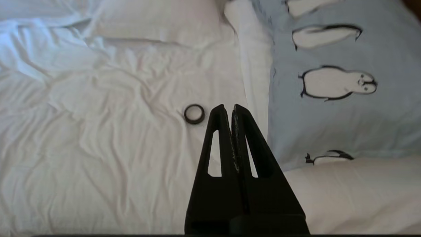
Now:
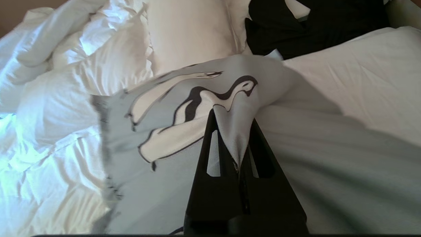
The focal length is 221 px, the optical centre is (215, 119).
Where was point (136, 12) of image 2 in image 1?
out of view
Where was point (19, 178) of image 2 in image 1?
out of view
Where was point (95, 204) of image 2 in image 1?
[36, 90]
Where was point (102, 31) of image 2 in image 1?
out of view
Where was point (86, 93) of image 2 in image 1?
out of view
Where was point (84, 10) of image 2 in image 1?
out of view
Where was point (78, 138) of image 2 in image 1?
[18, 27]
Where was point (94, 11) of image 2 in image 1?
out of view
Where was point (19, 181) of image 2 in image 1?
out of view
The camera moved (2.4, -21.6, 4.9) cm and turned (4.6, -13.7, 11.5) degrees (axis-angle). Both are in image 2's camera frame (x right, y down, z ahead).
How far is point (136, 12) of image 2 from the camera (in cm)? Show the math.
Same point in image 1: out of view, so can't triangulate
Estimated depth ≈ 103.2 cm
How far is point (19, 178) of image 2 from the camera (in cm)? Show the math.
Same point in image 1: out of view, so can't triangulate
Estimated depth ≈ 91.2 cm
